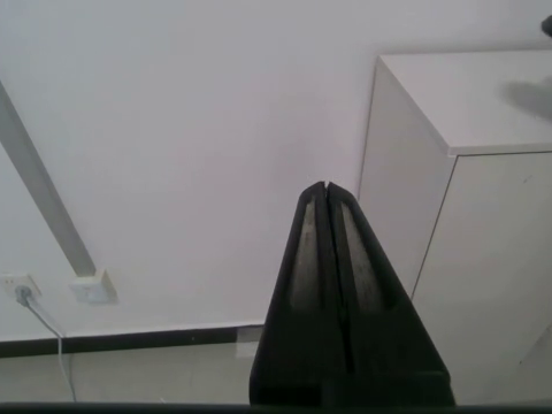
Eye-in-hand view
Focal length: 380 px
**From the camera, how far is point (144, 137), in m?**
0.628 meters.

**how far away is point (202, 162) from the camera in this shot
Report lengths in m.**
0.664 meters.

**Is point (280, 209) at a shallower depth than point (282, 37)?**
No.

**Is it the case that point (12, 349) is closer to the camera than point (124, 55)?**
No.

